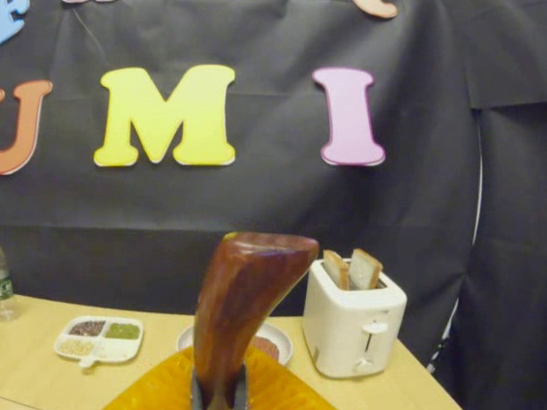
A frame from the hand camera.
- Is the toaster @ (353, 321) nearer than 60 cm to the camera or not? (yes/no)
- yes
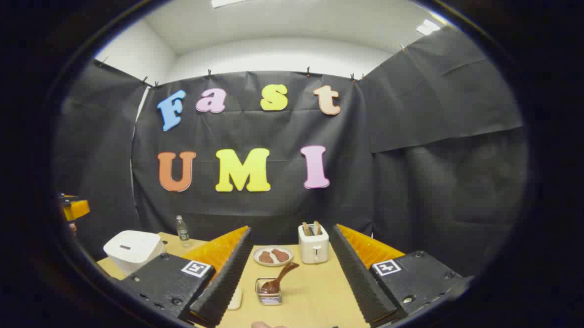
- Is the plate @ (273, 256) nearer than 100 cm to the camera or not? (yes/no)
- yes
